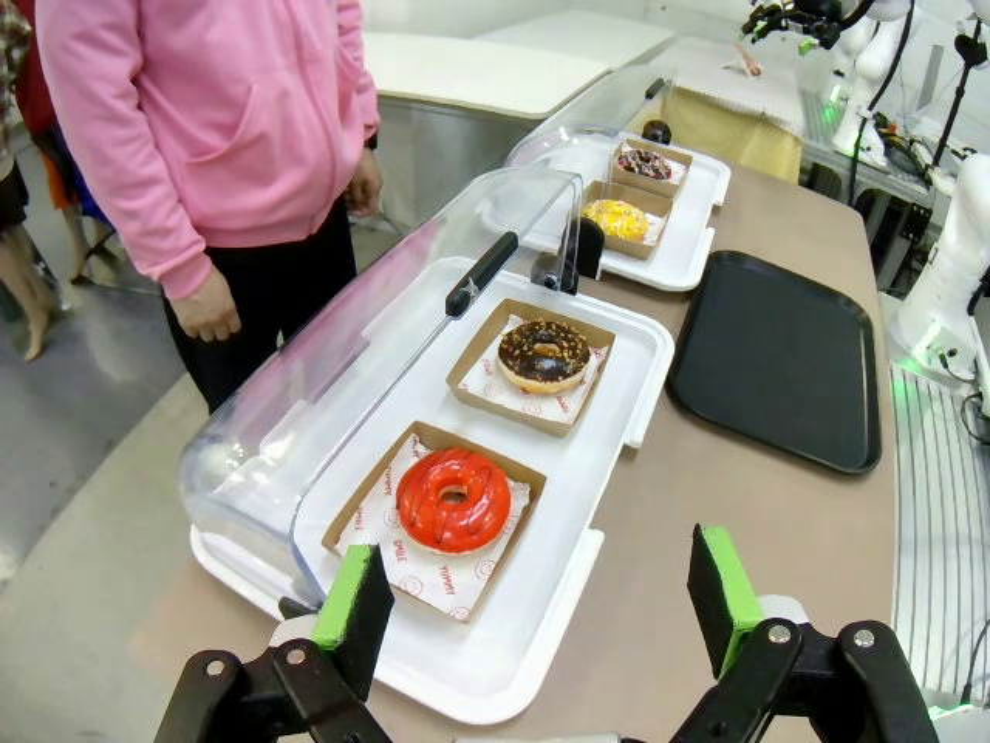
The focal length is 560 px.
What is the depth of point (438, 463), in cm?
45.6
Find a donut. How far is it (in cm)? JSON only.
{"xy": [452, 496], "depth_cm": 45.5}
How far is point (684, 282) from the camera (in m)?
0.676
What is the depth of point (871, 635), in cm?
8.3
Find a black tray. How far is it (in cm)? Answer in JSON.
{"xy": [775, 364], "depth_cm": 61.6}
